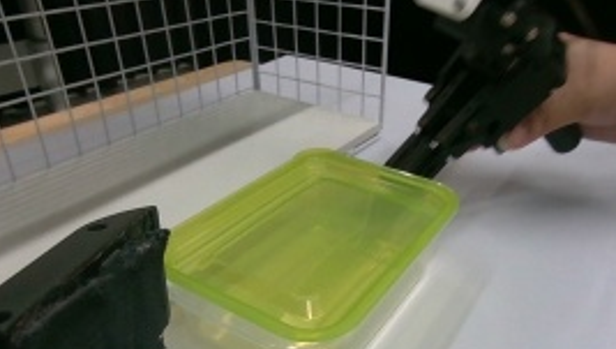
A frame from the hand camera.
The camera's distance to pixel column 134, row 156 comes out to 41.5 cm.
The distance from the camera to pixel column 308, row 264 is 29.5 cm.
Between pixel column 218, row 250 and pixel column 328, row 100, the one lying at greater depth is pixel column 328, row 100.
The difference in camera distance, pixel column 114, row 158 minus pixel column 38, row 218, is 7.9 cm.
The camera is separated from pixel column 335, row 229 by 31.8 cm.
In the real scene, pixel column 218, row 250 and pixel column 38, row 218 are separated by 13.1 cm, point to point.
